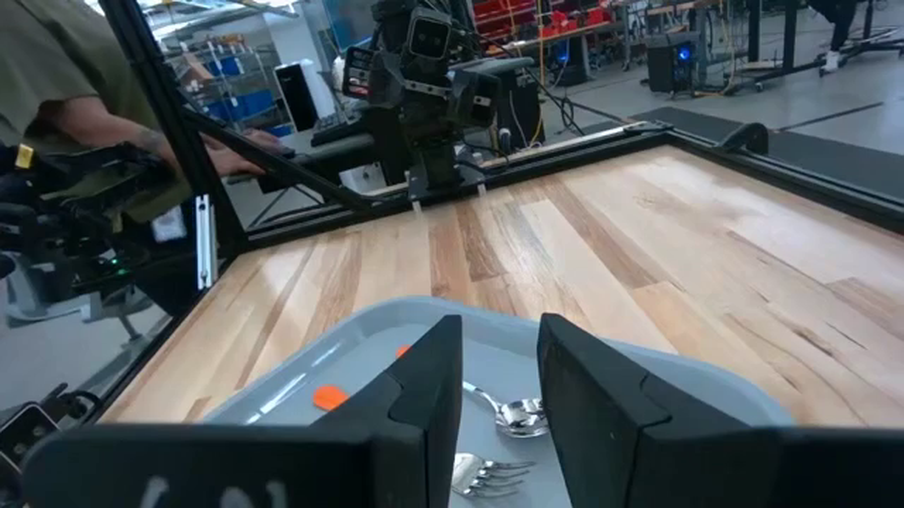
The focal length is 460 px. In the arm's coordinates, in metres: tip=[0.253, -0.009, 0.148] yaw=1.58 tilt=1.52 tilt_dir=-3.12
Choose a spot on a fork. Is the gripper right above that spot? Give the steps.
Fork: pixel (482, 477)
Where the gripper would land: below the picture
Error right in the picture ≈ -0.036 m
Error up in the picture ≈ 0.103 m
Picture right, in the arm's axes = (cos(yaw), sin(yaw)) = (cos(1.58), sin(1.58)) = (-0.009, 1.000)
Picture up, in the arm's axes = (-sin(yaw), cos(yaw)) = (-1.000, -0.009)
Move = error right × picture right + error up × picture up = -0.036 × (-0.009, 1.000) + 0.103 × (-1.000, -0.009) = (-0.103, -0.037) m
Target = tip + move = (0.253, -0.009) + (-0.103, -0.037) = (0.150, -0.046) m
Distance to move = √((-0.103)² + (-0.037)²) = 0.109 m
Lined up (within 0.02 m)? 0.109 ≥ 0.02, so no
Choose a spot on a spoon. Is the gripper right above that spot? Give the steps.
Spoon: pixel (523, 422)
Where the gripper would land: below the picture
Error right in the picture ≈ -0.006 m
Error up in the picture ≈ 0.129 m
Picture right, in the arm's axes = (cos(yaw), sin(yaw)) = (cos(1.58), sin(1.58)) = (-0.009, 1.000)
Picture up, in the arm's axes = (-sin(yaw), cos(yaw)) = (-1.000, -0.009)
Move = error right × picture right + error up × picture up = -0.006 × (-0.009, 1.000) + 0.129 × (-1.000, -0.009) = (-0.129, -0.007) m
Target = tip + move = (0.253, -0.009) + (-0.129, -0.007) = (0.124, -0.016) m
Distance to move = √((-0.129)² + (-0.007)²) = 0.129 m
Lined up (within 0.02 m)? 0.129 ≥ 0.02, so no
